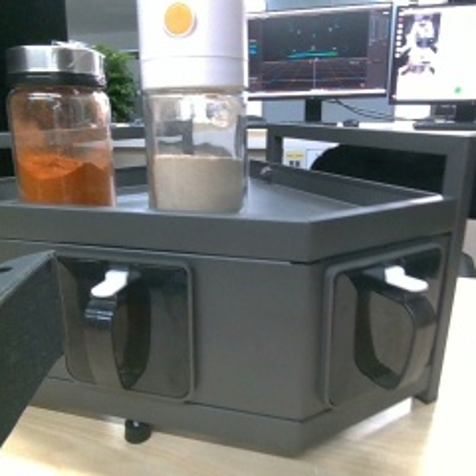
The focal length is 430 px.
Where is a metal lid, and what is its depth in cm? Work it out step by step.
Position in the image: (60, 62)
Opposite edges: (6, 60), (103, 65)
Span in pixels = √((103 − 6)² + (65 − 60)²) = 97 px
Actual span ≈ 5.6 cm
Distance from the camera = focal length × actual span / span in pixels = 430 × 5.6 / 97 = 24.8 cm
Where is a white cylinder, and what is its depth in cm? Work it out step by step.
Position in the image: (191, 30)
Opposite edges: (140, 45), (245, 43)
Span in pixels = √((245 − 140)² + (45 − 43)²) = 105 px
Actual span ≈ 5.8 cm
Distance from the camera = focal length × actual span / span in pixels = 430 × 5.8 / 105 = 23.8 cm
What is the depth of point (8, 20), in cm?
141.5
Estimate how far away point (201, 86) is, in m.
0.23
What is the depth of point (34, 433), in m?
0.25
